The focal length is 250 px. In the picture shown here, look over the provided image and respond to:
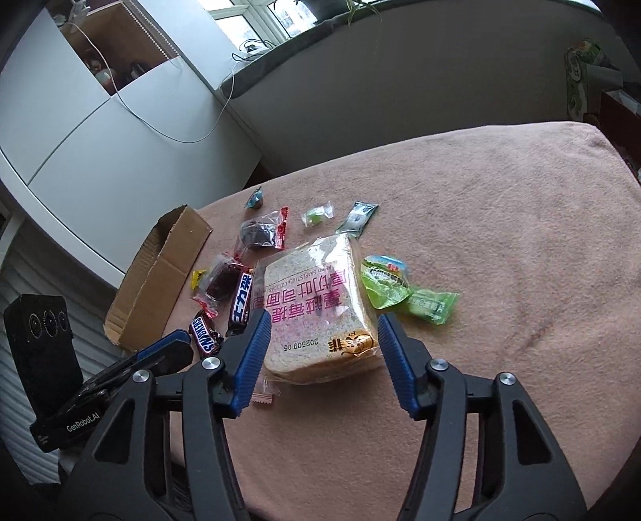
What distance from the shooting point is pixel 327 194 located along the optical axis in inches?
11.27

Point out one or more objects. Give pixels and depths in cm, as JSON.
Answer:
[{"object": "bagged bread loaf", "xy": [316, 297], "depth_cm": 16.5}]

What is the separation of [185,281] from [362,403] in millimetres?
326

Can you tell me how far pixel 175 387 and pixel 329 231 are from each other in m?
0.206

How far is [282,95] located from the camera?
2.093ft

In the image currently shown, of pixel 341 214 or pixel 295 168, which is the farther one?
pixel 295 168

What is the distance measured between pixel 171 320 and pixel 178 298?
3.8 centimetres

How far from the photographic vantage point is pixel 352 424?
5.21 inches

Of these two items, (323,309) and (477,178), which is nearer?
(323,309)

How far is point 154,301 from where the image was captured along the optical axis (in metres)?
0.294

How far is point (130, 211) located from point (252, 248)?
39.9 centimetres

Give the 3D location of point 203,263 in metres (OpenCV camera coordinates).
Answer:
(-0.183, 0.015, 0.349)

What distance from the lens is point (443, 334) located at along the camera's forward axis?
141mm

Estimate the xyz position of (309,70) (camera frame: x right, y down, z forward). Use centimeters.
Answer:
(-3.4, -51.2, 55.3)

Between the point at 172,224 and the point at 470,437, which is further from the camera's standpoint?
the point at 172,224

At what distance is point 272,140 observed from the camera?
0.795m

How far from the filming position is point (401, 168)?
25.0 cm

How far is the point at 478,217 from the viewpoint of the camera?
0.566ft
